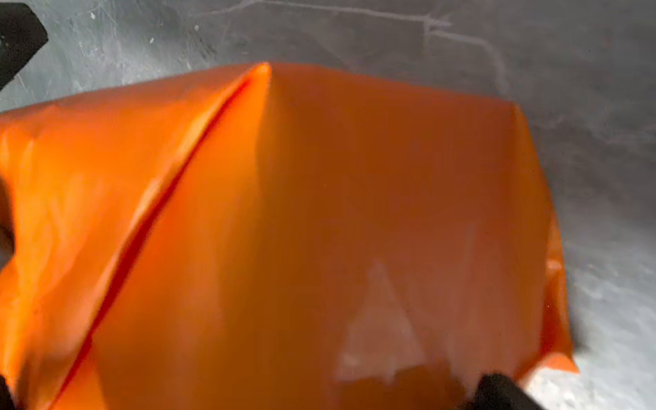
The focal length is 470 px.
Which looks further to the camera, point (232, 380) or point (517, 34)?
point (517, 34)

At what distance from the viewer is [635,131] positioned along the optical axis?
146mm

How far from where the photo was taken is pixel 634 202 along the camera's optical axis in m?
0.15

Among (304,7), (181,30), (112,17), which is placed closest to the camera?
(304,7)

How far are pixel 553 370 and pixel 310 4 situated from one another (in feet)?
0.49

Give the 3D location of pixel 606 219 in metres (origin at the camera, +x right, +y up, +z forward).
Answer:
(0.078, -0.002, 0.154)

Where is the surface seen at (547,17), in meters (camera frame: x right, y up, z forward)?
(0.065, 0.054, 0.151)

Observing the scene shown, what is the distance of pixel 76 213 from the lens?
0.08 meters

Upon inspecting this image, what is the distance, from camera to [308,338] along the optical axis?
0.07 meters

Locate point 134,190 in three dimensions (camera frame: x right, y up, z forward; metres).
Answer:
(-0.031, 0.002, 0.072)

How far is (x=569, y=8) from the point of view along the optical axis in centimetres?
14.8

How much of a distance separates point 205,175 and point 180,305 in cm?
1.9

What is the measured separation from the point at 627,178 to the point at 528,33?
0.156ft

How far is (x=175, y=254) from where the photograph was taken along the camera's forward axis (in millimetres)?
71

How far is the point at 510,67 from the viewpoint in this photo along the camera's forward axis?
15.9 centimetres

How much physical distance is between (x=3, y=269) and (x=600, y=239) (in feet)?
0.53

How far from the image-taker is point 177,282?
71mm

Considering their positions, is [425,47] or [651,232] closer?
[651,232]

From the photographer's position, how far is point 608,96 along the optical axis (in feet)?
0.48

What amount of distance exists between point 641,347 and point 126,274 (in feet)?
0.48

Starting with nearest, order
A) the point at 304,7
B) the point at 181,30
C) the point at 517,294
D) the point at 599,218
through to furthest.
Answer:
the point at 517,294, the point at 599,218, the point at 304,7, the point at 181,30

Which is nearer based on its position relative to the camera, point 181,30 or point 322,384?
point 322,384

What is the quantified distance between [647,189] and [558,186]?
21 millimetres
